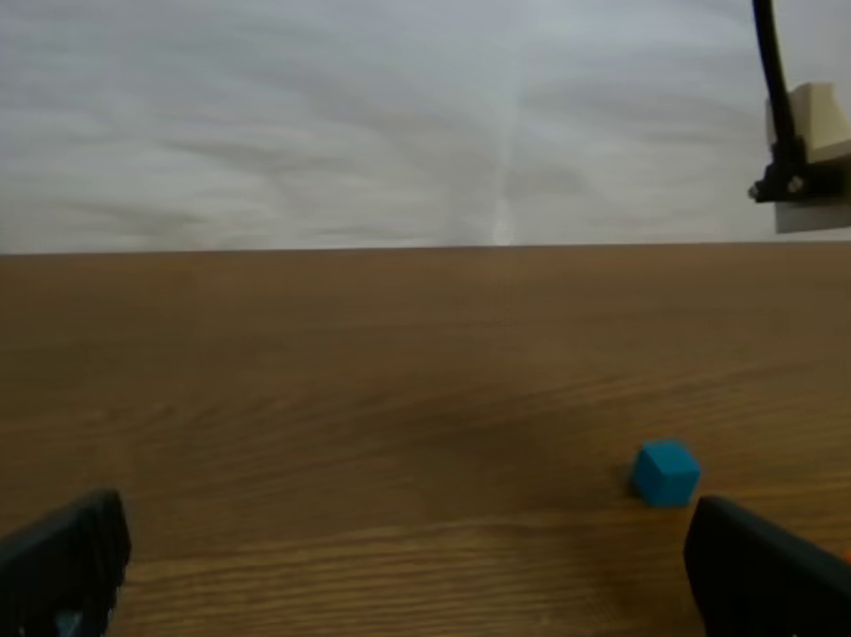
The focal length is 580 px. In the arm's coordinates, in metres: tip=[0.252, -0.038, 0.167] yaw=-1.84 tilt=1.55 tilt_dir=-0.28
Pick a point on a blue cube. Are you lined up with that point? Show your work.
Blue cube: at (665, 474)
Where the gripper would land if lowered straight down: below the picture
Offset right in the picture ≈ 0.151 m
Offset up in the picture ≈ 0.189 m
Picture right, in the arm's axes = (cos(yaw), sin(yaw)) = (cos(-1.84), sin(-1.84)) = (-0.266, -0.964)
Picture up, in the arm's axes = (-sin(yaw), cos(yaw)) = (0.964, -0.266)
Move = offset right × picture right + offset up × picture up = 0.151 × (-0.266, -0.964) + 0.189 × (0.964, -0.266) = (0.142, -0.196) m
Target = tip + move = (0.252, -0.038) + (0.142, -0.196) = (0.394, -0.234) m
Length of the move = √(0.142² + (-0.196)²) = 0.242 m
Lined up (within 0.02 m)? 0.242 ≥ 0.02, so no
